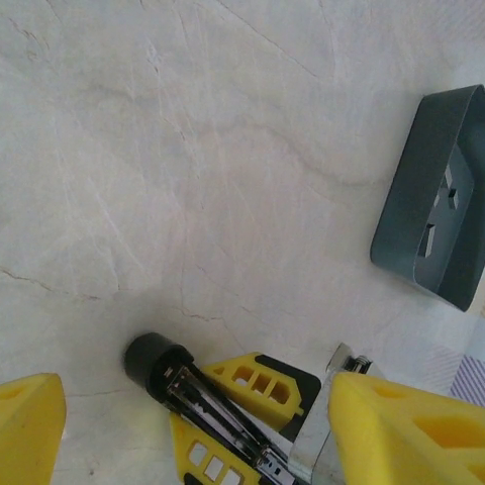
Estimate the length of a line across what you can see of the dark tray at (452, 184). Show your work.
Actual size ≈ 22.3 cm
Edge pixels: (417, 285), (484, 90)
Apparent size = √((484 − 417)² + (285 − 90)²) = 206 px
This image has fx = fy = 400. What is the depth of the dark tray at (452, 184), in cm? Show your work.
Distance from the camera = focal length × actual size ÷ apparent size = 400 × 22.3 ÷ 206 = 43.3 cm
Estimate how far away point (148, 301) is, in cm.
20.4
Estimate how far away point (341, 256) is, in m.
0.332
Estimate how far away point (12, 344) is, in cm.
16.1
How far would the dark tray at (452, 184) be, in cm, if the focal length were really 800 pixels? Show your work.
Distance from the camera = focal length × actual size ÷ apparent size = 800 × 22.3 ÷ 206 = 86.6 cm
